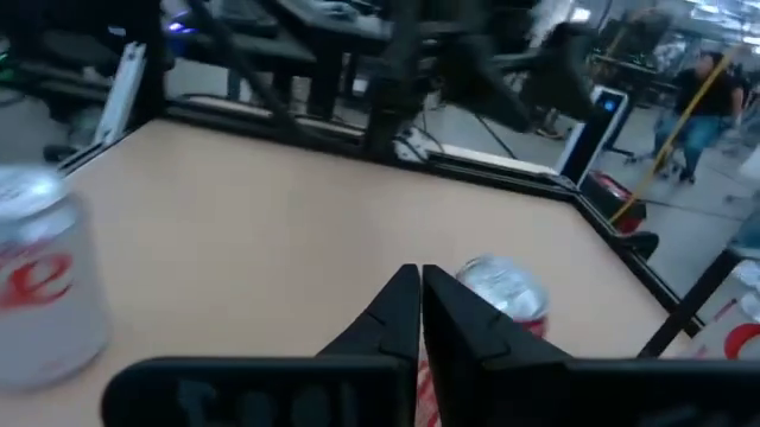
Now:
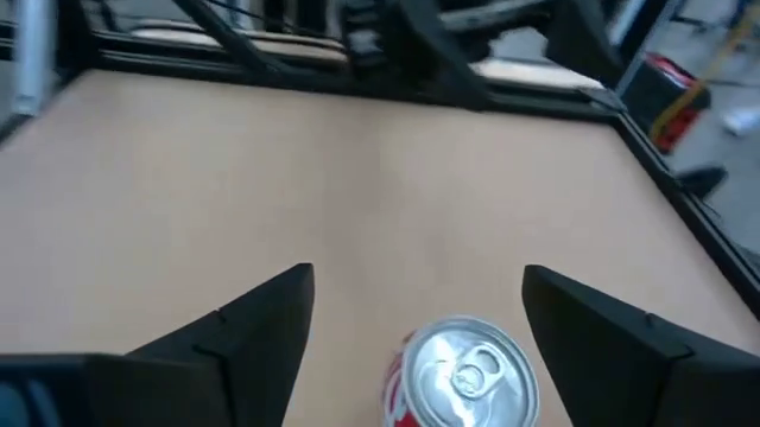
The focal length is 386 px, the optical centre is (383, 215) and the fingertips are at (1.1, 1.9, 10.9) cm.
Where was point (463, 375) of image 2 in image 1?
[499, 284]
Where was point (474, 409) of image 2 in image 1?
[514, 303]
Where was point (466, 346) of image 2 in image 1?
[497, 273]
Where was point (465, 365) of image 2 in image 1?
[497, 280]
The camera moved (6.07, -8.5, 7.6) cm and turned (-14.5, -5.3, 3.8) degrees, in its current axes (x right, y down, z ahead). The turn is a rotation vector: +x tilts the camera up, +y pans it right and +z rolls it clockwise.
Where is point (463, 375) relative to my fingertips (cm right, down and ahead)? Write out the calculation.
In image 1: (499, 284)
Lens distortion: small
With the camera's turn undone = (499, 284) rotated by (14.5, 5.3, -3.8) degrees = (539, 177)
Disparity in y = 177 − 375 = -198 px
Pixels from centre = 177 − 215 = -38 px
Depth = (focal length × move down − pixels from centre × move ahead) ÷ disparity = (386 × (-8.5) − (-38) × 7.6) ÷ (-198) = (-3281 − (-288.8)) ÷ (-198) = -2992.2 ÷ (-198) = 15.1 cm
Right of the camera = (x − centre x) × depth ÷ focal length = (463 − 383) × 15.1 ÷ 386 = 3.1 cm
Down from the camera = (y − centre y) × depth ÷ focal length = (375 − 215) × 15.1 ÷ 386 = 6.3 cm
From the fingertips = (right, down, depth) − fingertips = (3.1, 6.3, 15.1) − (1.1, 1.9, 10.9) = (2.0, 4.4, 4.2) cm
Would closing now pinch that exact spot? no
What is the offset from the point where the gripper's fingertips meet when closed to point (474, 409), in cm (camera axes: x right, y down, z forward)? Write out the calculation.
In image 1: (514, 303)
Lens distortion: small
With the camera's turn undone = (514, 303) rotated by (14.5, 5.3, -3.8) degrees = (554, 195)
Disparity in y = 195 − 409 = -214 px
Pixels from centre = 195 − 215 = -20 px
Depth = (focal length × move down − pixels from centre × move ahead) ÷ disparity = (386 × (-8.5) − (-20) × 7.6) ÷ (-214) = (-3281 − (-152)) ÷ (-214) = -3129 ÷ (-214) = 14.6 cm
Right of the camera = (x − centre x) × depth ÷ focal length = (474 − 383) × 14.6 ÷ 386 = 3.4 cm
Down from the camera = (y − centre y) × depth ÷ focal length = (409 − 215) × 14.6 ÷ 386 = 7.3 cm
From the fingertips = (right, down, depth) − fingertips = (3.4, 7.3, 14.6) − (1.1, 1.9, 10.9) = (2.3, 5.4, 3.7) cm
Would closing now pinch that exact spot? no
